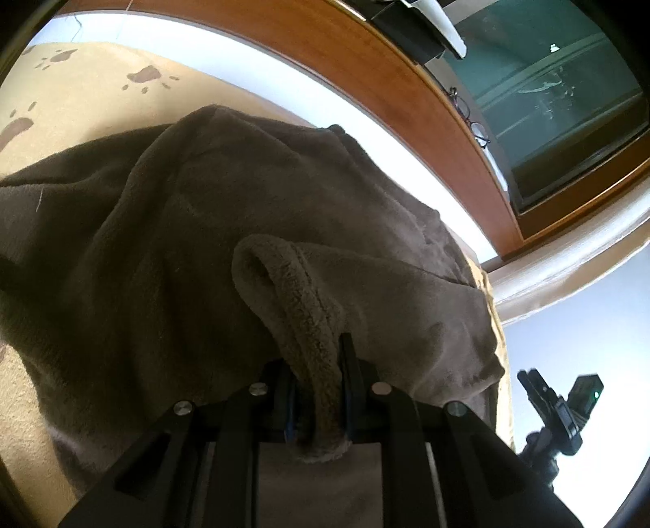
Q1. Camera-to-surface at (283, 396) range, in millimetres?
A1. 77

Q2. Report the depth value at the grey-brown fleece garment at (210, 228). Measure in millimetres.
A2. 129

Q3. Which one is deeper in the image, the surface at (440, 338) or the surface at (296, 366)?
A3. surface at (440, 338)

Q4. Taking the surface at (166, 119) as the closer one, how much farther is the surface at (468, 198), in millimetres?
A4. 360

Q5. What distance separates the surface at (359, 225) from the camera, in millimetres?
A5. 208

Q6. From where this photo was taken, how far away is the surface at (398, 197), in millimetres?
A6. 287

